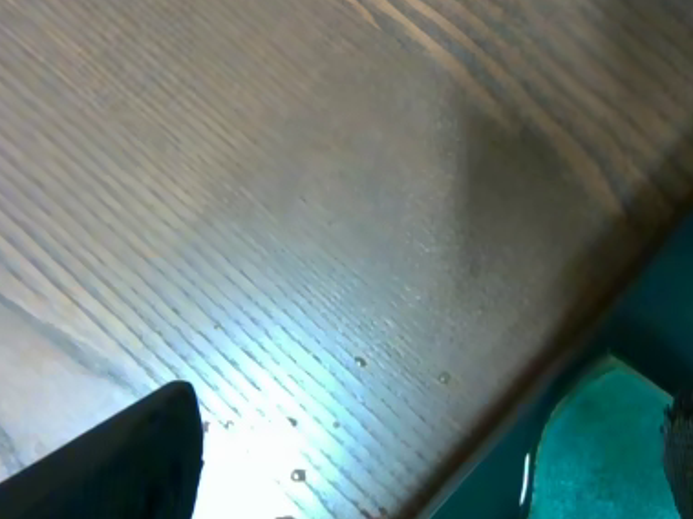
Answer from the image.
Give the fingertip-relative position of the sponge at (604,454), gripper frame. I need it in inches.

Head 2.5in to the right, 4.2in down and 3.4in forward.

